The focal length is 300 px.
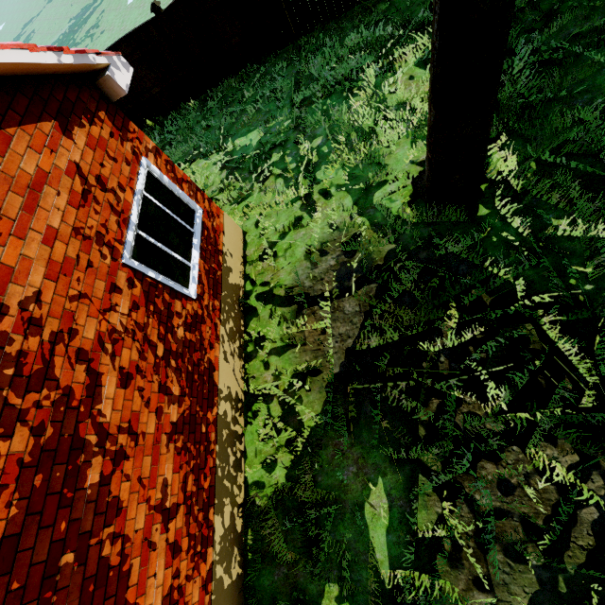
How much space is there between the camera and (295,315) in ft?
19.9

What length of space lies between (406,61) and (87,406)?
9397 mm

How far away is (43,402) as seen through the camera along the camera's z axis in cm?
288

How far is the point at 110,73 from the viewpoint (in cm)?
427

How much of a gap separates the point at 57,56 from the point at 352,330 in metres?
5.43

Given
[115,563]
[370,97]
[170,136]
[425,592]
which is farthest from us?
[170,136]

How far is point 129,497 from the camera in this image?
342 cm

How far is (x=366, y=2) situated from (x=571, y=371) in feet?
36.0

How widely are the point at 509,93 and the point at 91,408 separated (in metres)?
8.68

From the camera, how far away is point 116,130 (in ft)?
14.8

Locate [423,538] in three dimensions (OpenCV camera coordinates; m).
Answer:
(1.61, 3.15, 4.04)

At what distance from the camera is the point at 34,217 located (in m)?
3.19

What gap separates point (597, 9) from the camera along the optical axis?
5758 mm

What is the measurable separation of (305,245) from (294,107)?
172 inches

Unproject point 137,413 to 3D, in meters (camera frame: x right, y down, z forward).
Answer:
(-2.04, 1.38, 3.75)

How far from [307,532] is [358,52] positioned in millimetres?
10597

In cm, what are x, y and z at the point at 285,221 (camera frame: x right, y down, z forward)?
(-38, -188, 703)

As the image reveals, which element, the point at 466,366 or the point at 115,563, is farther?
the point at 466,366

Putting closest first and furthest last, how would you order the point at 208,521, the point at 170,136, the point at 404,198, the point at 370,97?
the point at 208,521
the point at 404,198
the point at 370,97
the point at 170,136

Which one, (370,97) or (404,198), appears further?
(370,97)

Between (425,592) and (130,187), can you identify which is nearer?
(425,592)

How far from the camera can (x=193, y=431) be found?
4.50m

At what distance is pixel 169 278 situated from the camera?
4.84 m
